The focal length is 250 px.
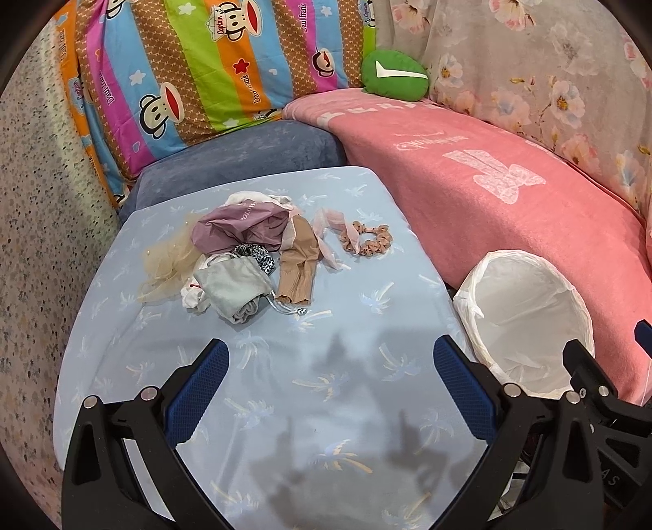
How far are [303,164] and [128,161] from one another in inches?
28.27

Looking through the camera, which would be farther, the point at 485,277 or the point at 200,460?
the point at 485,277

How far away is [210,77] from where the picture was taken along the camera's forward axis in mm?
660

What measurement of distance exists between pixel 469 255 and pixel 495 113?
815 millimetres

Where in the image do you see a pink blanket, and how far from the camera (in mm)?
[488,196], 398 mm

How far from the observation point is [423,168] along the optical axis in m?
0.496

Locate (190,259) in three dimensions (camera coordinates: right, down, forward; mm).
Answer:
(-207, -11, 326)

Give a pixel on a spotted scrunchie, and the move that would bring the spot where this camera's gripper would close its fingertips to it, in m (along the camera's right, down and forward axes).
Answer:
(368, 245), offset (0.053, -0.065, 0.225)

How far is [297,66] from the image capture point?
82.4 centimetres

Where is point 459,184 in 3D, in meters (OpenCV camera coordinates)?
(0.255, -0.163, 0.435)

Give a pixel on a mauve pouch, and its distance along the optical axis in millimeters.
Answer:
[241,228], 308 millimeters

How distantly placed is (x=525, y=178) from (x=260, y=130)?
0.948m

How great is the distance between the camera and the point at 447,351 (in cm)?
9.7

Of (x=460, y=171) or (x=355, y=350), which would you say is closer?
(x=355, y=350)

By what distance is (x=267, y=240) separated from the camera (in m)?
0.340

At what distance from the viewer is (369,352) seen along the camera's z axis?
26.4 centimetres

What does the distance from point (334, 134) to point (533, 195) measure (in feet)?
2.103

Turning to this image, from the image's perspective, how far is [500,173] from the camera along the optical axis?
1.522 ft

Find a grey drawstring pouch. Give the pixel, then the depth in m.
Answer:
[232, 285], 0.278 m

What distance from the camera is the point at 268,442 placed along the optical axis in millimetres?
197

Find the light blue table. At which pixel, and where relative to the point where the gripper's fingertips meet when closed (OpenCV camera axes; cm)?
(318, 408), offset (-1.3, 10.7, 9.2)

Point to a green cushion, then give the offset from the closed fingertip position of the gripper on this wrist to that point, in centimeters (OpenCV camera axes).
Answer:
(395, 76), offset (31.1, -96.9, 80.9)

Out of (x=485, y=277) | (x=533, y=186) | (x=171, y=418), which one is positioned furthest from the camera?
(x=533, y=186)
